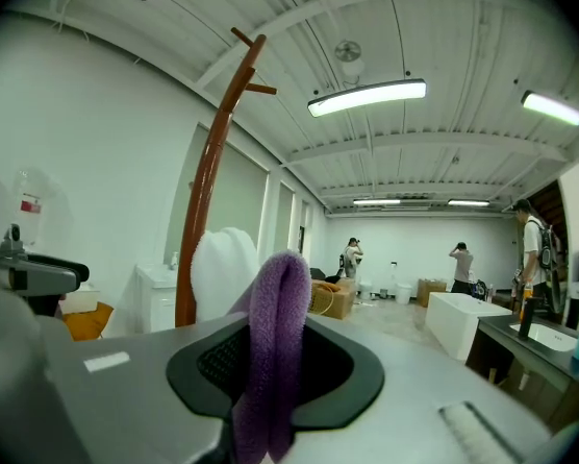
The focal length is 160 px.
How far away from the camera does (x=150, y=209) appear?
1087mm

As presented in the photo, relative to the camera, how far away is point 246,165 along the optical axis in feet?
7.55

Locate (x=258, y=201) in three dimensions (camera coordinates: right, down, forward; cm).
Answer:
(-51.4, -51.2, 258.9)

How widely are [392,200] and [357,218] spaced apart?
123.8 cm

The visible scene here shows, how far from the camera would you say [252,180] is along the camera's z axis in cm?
244.3

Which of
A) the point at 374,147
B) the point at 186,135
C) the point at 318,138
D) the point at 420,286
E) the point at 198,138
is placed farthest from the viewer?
the point at 420,286

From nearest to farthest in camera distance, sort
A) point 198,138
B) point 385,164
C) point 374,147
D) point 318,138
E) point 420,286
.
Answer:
1. point 198,138
2. point 374,147
3. point 318,138
4. point 385,164
5. point 420,286

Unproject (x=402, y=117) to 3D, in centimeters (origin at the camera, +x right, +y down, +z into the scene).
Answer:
(144.7, -145.3, 151.7)

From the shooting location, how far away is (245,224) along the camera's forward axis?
7.542 ft

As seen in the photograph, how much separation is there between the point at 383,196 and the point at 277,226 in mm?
2709

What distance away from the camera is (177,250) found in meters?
1.33

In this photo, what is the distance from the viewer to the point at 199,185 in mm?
215

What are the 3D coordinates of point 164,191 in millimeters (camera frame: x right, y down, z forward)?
(-1156, -388, 1190)

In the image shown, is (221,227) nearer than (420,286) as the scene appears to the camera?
Yes

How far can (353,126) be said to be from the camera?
1.90 meters

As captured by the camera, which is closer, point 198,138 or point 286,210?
point 198,138

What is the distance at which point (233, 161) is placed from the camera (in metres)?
2.06

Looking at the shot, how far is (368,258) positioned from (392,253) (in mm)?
658

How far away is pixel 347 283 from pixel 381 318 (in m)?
0.92

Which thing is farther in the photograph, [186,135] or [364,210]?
[364,210]

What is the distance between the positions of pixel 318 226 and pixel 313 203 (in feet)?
2.09

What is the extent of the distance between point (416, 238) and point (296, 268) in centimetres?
480.3

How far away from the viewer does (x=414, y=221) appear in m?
3.60
